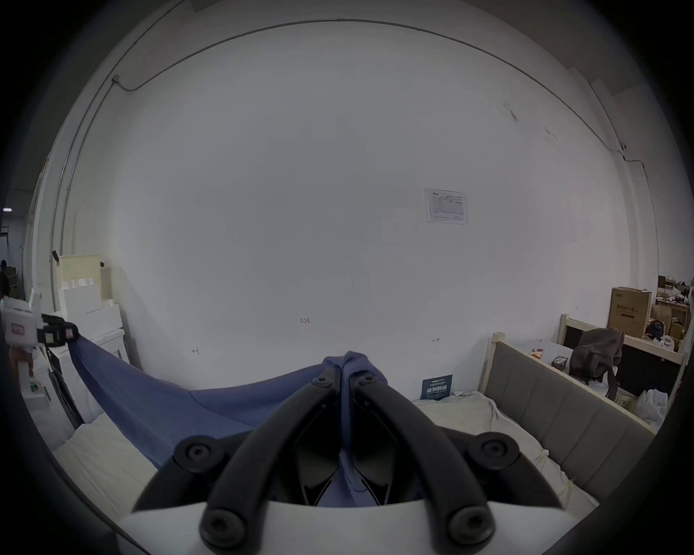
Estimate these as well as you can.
> Tell me how far into the scene the surface at [260, 209] sits, measured from the camera. Measure in millimetres. Format: JSON
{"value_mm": 831}
> How far is the surface at [260, 209] from the surface at [375, 204] (millimetres)? Format: JSON
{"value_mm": 508}
> What's the range from the camera to the surface at [431, 377] (millimetres)? Format: JSON
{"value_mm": 922}
